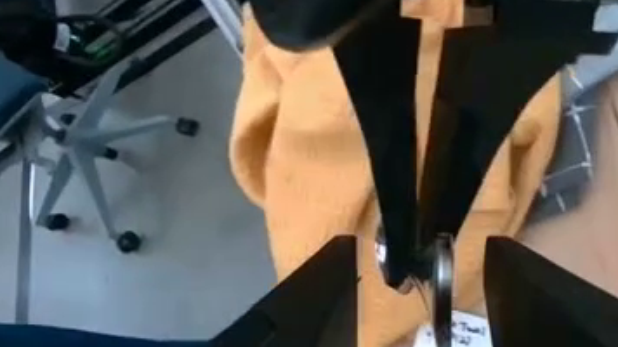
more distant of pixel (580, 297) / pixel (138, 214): Pixel (138, 214)
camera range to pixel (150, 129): 1.917 m
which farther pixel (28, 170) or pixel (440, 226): Pixel (28, 170)
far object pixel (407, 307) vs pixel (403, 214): Pixel (407, 307)
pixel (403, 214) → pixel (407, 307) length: 0.216 m
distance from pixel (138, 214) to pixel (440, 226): 1.790 m
